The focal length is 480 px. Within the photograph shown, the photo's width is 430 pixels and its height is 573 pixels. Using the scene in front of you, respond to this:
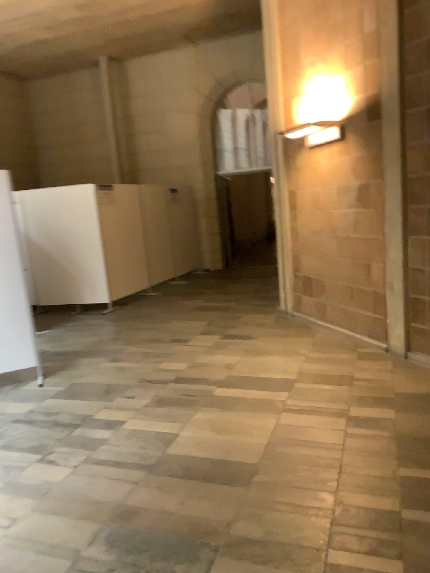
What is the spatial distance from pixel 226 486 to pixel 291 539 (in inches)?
20.4

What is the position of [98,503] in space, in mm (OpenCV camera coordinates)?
(-610, 1138, 2475)

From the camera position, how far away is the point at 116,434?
3209mm

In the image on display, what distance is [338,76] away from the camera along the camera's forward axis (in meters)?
4.46

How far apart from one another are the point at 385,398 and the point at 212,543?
6.11 feet

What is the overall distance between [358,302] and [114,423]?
2.62 metres

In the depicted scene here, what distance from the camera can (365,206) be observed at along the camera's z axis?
4398 mm

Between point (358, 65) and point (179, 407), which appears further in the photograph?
point (358, 65)

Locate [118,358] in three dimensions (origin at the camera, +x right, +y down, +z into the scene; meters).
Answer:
(-0.97, 0.73, 4.77)

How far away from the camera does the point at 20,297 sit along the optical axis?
4309 millimetres

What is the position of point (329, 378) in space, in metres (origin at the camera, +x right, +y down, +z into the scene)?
(0.93, 0.77, 3.91)

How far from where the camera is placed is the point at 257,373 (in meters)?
4.12

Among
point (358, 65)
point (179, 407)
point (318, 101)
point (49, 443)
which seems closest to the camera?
point (49, 443)

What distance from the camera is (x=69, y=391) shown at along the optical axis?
4023mm

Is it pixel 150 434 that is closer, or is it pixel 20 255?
pixel 150 434

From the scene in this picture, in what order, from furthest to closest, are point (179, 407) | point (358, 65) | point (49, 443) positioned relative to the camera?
point (358, 65) → point (179, 407) → point (49, 443)

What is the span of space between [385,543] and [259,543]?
0.54m

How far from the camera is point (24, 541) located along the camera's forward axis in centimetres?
222

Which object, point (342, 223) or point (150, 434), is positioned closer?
point (150, 434)

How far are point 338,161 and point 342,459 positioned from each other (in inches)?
117

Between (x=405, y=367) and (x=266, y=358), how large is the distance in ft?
4.00

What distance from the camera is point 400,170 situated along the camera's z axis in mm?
3912

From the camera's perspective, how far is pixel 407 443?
9.30 feet
